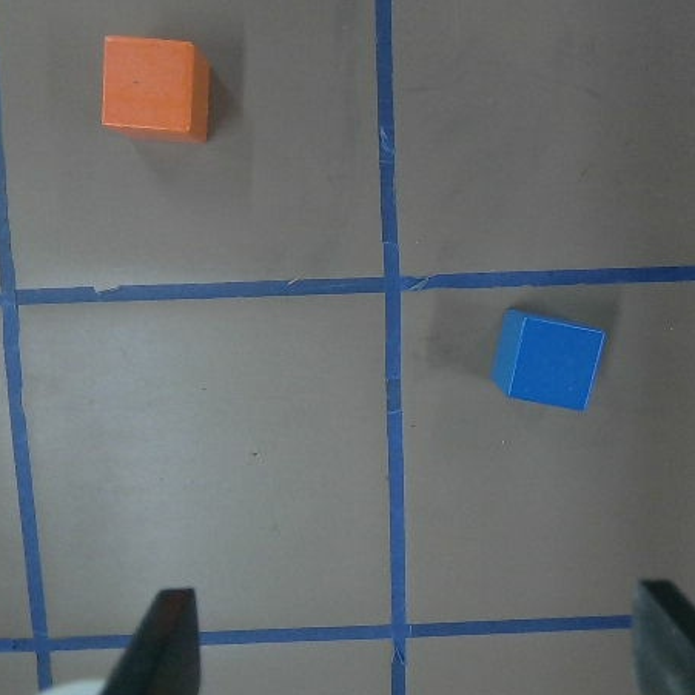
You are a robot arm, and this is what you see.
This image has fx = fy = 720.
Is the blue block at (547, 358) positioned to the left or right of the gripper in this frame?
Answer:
right
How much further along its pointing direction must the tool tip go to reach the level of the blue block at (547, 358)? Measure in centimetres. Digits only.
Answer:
26.2
